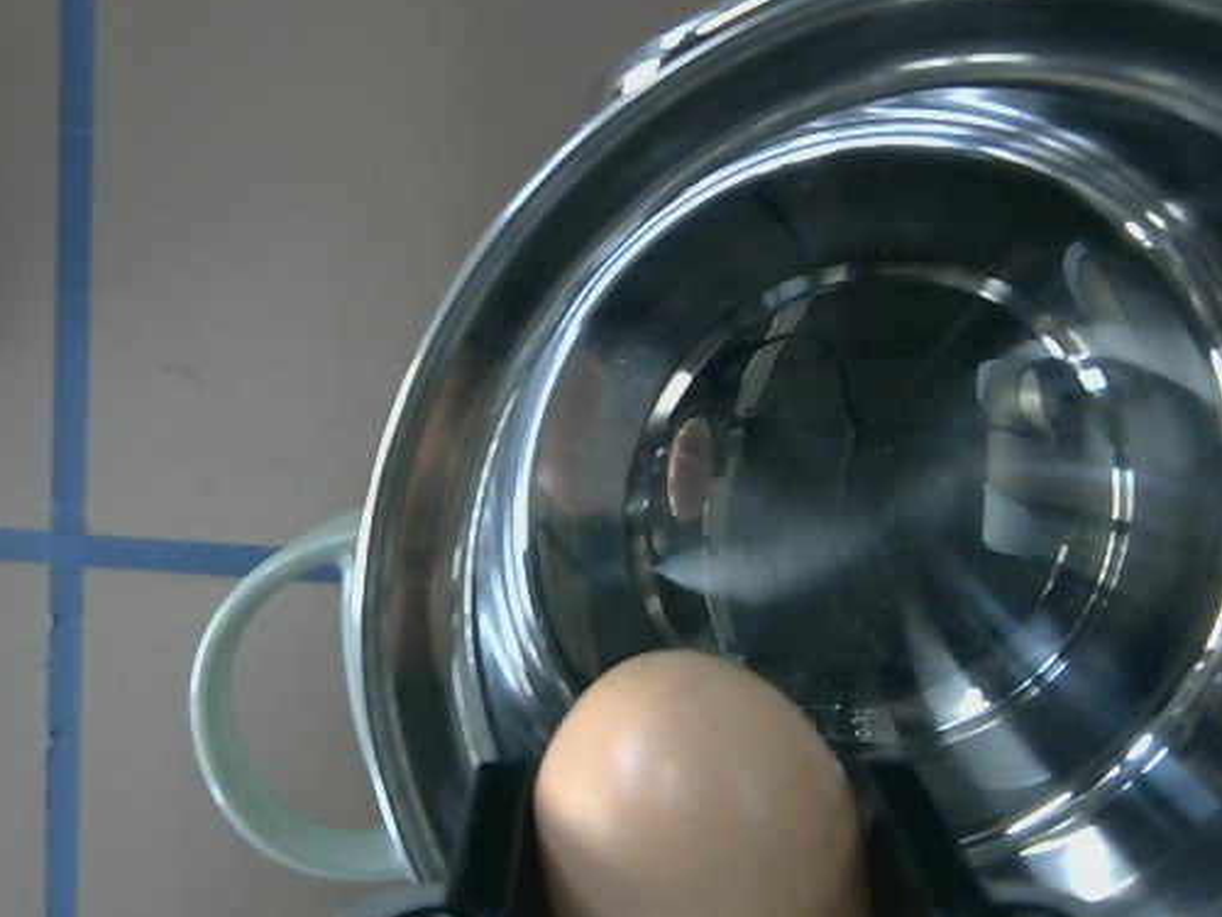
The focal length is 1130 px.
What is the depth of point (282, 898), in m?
0.357
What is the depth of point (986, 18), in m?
0.204
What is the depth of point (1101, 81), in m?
0.222
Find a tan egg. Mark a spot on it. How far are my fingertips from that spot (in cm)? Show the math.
Where the fingertips would meet: pixel (695, 828), depth ≈ 16.0 cm
Tan egg: pixel (695, 808), depth ≈ 14.0 cm
Ahead = object depth - fingertip depth = 14.0 - 16.0 = -2.0 cm
Right of the fingertips ≈ -0.2 cm
Down from the fingertips ≈ -1.0 cm
Distance = sqrt(ahead^2 + right^2 + down^2) = sqrt((-2.0)^2 + (-0.2)^2 + (-1.0)^2) = 2.2 cm
